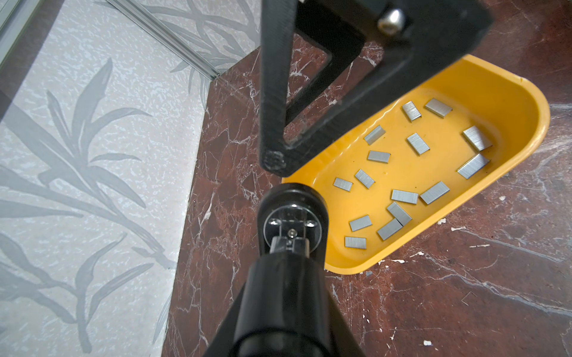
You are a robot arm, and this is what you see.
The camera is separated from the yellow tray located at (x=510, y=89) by 175 mm.
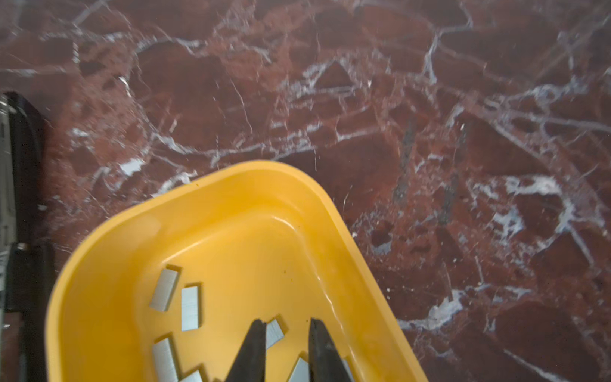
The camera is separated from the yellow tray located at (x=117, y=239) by 146 mm.
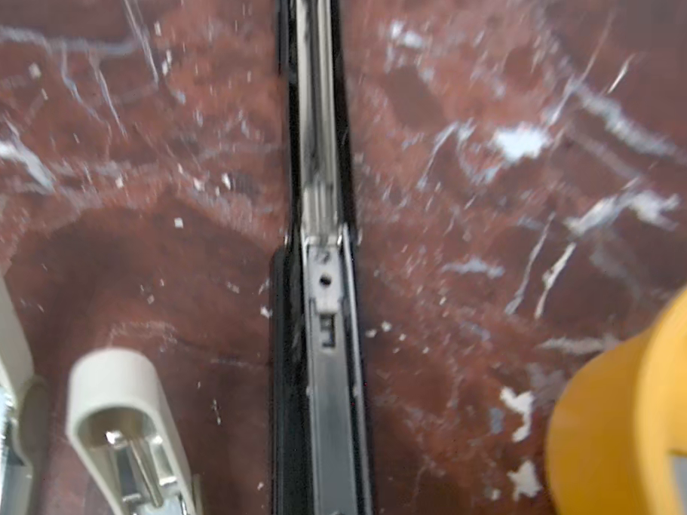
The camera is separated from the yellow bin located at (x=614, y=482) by 141 mm.
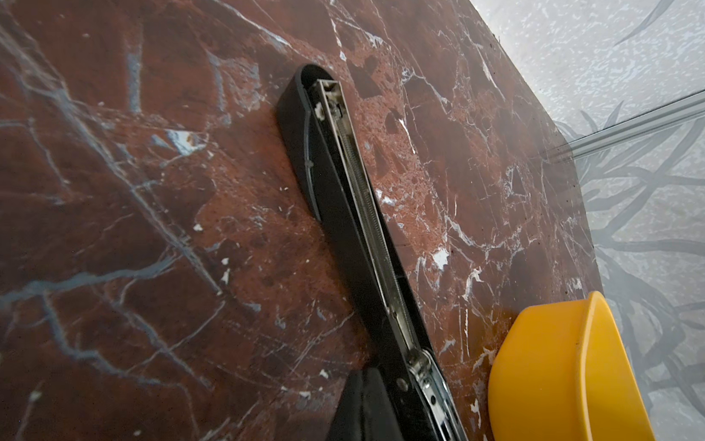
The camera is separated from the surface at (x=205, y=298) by 109 mm.
